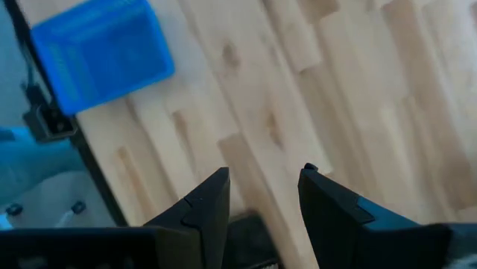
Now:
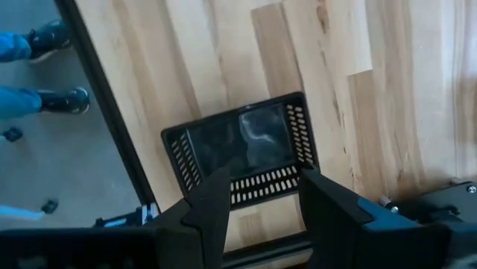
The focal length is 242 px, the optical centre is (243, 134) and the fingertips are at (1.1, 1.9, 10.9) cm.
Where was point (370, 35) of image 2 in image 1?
[322, 145]
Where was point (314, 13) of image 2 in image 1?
[269, 137]
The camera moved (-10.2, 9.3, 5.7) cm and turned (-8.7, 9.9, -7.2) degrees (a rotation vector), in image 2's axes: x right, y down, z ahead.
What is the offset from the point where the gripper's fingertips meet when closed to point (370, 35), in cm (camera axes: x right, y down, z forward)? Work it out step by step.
Same point in image 1: (322, 145)
Lens distortion: small
Without the rotation = (322, 145) rotated by (8.7, -9.9, 7.2) degrees = (278, 115)
Parallax in x = 278 − 370 = -92 px
Pixels from centre = 278 − 243 = 35 px
Depth = (focal length × move right − pixels from centre × move ahead) / parallax = (242 × (-10.2) − 35 × 5.7) / (-92) = (-2468.4 − 199.5) / (-92) = -2667.9 / (-92) = 29.0 cm
Right of the camera = (x − centre x) × depth / focal length = (370 − 243) × 29.0 / 242 = 15.2 cm
Down from the camera = (y − centre y) × depth / focal length = (35 − 134) × 29.0 / 242 = -11.9 cm
From the fingertips = (right, down, depth) − fingertips = (15.2, -11.9, 29.0) − (1.1, 1.9, 10.9) = (14.1, -13.8, 18.1) cm
Between the fingers? no
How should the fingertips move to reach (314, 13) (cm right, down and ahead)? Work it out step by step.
Same point in image 1: (269, 137)
Lens distortion: small
Without the rotation = (269, 137) rotated by (8.7, -9.9, 7.2) degrees = (229, 101)
Parallax in y = 101 − 13 = 88 px
Pixels from centre = 101 − 134 = -33 px
Depth = (focal length × move down − pixels from centre × move ahead) / parallax = (242 × 9.3 − (-33) × 5.7) / 88 = (2250.6 − (-188.1)) / 88 = 2438.7 / 88 = 27.7 cm
Right of the camera = (x − centre x) × depth / focal length = (314 − 243) × 27.7 / 242 = 8.1 cm
Down from the camera = (y − centre y) × depth / focal length = (13 − 134) × 27.7 / 242 = -13.8 cm
From the fingertips = (right, down, depth) − fingertips = (8.1, -13.8, 27.7) − (1.1, 1.9, 10.9) = (7.0, -15.7, 16.8) cm
Between the fingers? no
